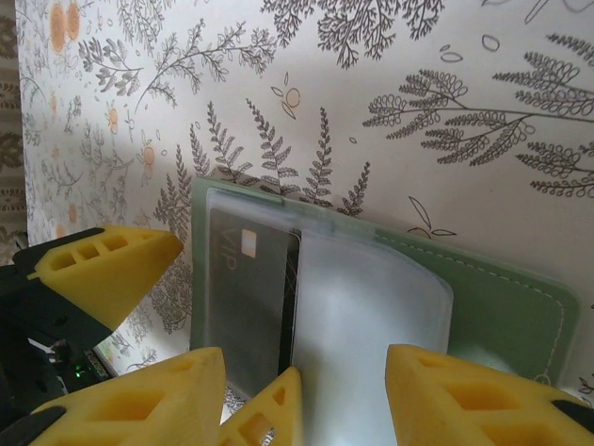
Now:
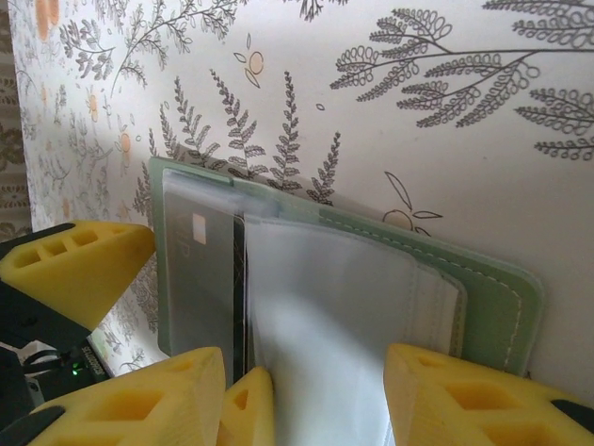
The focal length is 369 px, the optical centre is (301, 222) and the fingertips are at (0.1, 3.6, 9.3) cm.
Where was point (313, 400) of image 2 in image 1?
[346, 397]
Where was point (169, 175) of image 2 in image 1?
[215, 194]
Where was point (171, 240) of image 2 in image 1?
[215, 253]
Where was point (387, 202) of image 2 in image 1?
[410, 221]
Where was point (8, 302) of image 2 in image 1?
[43, 302]
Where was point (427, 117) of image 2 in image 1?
[446, 156]
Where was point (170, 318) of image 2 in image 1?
[207, 323]
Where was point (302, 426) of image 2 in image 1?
[334, 421]
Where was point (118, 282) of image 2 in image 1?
[141, 285]
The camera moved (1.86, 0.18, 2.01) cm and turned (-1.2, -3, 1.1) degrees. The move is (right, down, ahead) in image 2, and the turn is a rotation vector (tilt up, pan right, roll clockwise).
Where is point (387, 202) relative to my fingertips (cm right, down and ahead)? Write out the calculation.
In image 1: (410, 221)
Lens distortion: small
With the camera's turn undone = (410, 221) rotated by (1.2, 3, -1.1) degrees = (431, 211)
Shift in x = 431 - 387 = 44 px
Pixels from centre = 431 - 301 = 130 px
Depth = (focal length · move right - pixels from centre · move ahead) / shift = (369 · 1.86 - 130 · 2.01) / 44 = (686.34 - 261.3) / 44 = 425.04 / 44 = 9.7 cm
Right of the camera = (x - centre x) · depth / focal length = (387 - 301) · 9.7 / 369 = 2.3 cm
Down from the camera = (y - centre y) · depth / focal length = (202 - 222) · 9.7 / 369 = -0.5 cm
From the fingertips = (right, down, depth) - fingertips = (2.3, -0.5, 9.7) - (0.1, 3.6, 9.3) = (2.2, -4.1, 0.4) cm
Would the fingertips close on that exact spot? no
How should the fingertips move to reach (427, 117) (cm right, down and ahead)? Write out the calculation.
In image 1: (446, 156)
Lens distortion: small
With the camera's turn undone = (446, 156) rotated by (1.2, 3, -1.1) degrees = (468, 143)
Shift in x = 468 - 427 = 41 px
Pixels from centre = 468 - 301 = 167 px
Depth = (focal length · move right - pixels from centre · move ahead) / shift = (369 · 1.86 - 167 · 2.01) / 41 = (686.34 - 335.67) / 41 = 350.67 / 41 = 8.6 cm
Right of the camera = (x - centre x) · depth / focal length = (427 - 301) · 8.6 / 369 = 2.9 cm
Down from the camera = (y - centre y) · depth / focal length = (117 - 222) · 8.6 / 369 = -2.4 cm
From the fingertips = (right, down, depth) - fingertips = (2.9, -2.4, 8.6) - (0.1, 3.6, 9.3) = (2.8, -6.0, -0.7) cm
Would the fingertips close on that exact spot? no
